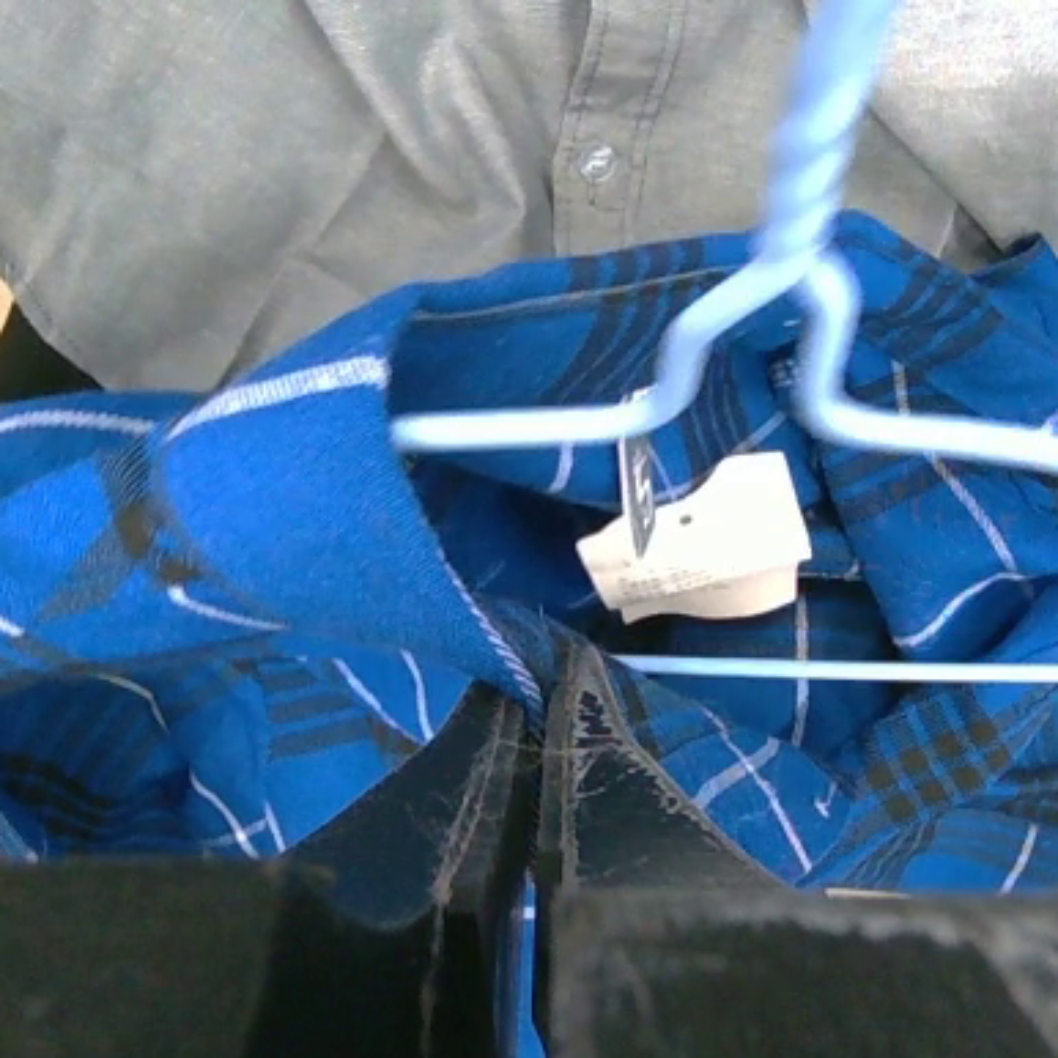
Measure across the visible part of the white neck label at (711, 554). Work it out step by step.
True span ~ 4.8 cm
Edge pixels: (607, 606), (801, 510)
Apparent span = sqrt((801 - 607)**2 + (606 - 510)**2) = 216 px
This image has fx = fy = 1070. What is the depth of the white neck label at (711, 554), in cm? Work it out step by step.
Depth = focal length * true span / apparent span = 1070 * 4.8 / 216 = 23.8 cm
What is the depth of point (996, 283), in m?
0.354
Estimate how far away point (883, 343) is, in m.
0.278
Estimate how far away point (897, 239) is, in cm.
24.8
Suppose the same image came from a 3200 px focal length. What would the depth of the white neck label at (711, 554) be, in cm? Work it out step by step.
Depth = focal length * true span / apparent span = 3200 * 4.8 / 216 = 71.1 cm
